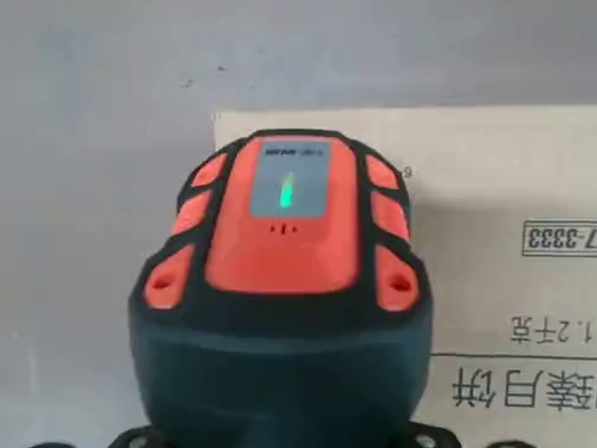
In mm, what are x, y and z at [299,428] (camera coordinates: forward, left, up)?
(80, 0, -36)

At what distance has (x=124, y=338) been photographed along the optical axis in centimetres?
48.9

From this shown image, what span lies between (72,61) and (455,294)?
1.369ft

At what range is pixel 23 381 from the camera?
51.7 centimetres

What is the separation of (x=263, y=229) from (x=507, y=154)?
0.125 m

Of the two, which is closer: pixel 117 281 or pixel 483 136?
pixel 483 136

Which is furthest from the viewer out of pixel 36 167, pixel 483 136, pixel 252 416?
pixel 36 167

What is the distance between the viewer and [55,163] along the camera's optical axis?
1.527 feet

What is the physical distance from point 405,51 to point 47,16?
1.081ft

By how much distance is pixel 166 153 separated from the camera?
44.7cm

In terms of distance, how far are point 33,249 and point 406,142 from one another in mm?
439

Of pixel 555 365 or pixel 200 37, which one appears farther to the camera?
pixel 200 37

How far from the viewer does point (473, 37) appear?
15.25 inches

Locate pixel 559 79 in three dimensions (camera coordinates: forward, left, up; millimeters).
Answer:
(382, -223, 124)

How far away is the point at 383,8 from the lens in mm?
395

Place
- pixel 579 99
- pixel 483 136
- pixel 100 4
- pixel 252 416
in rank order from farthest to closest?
pixel 100 4
pixel 579 99
pixel 483 136
pixel 252 416

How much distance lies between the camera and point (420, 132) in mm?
184

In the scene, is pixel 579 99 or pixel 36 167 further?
pixel 36 167

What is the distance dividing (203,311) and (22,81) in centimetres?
47.3

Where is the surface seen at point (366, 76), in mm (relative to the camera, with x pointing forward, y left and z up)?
(407, -60, 130)

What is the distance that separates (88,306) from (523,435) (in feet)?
1.414

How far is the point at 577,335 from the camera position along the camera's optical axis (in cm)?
18.6

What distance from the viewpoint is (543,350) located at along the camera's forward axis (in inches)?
7.45
